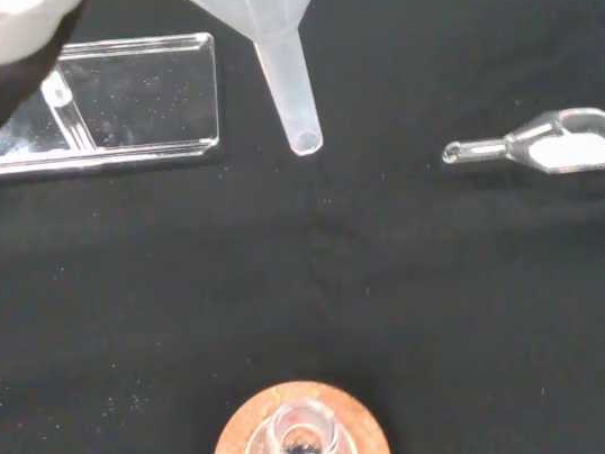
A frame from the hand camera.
How far does point x=210, y=212 lie from the point of view of this shot (millimetres)? Just the number.
Answer: 405
Need depth of point x=171, y=412 from the camera. I need it in millimetres. Just the number.
Answer: 345
Give me the depth of point x=59, y=230. I need it in millimetres. Just the number.
Answer: 401
nearer the camera? point x=54, y=305 or point x=426, y=46
Answer: point x=54, y=305
Estimate the distance between the camera and point x=532, y=136. I need it in millimetres. Just the number.
Answer: 407
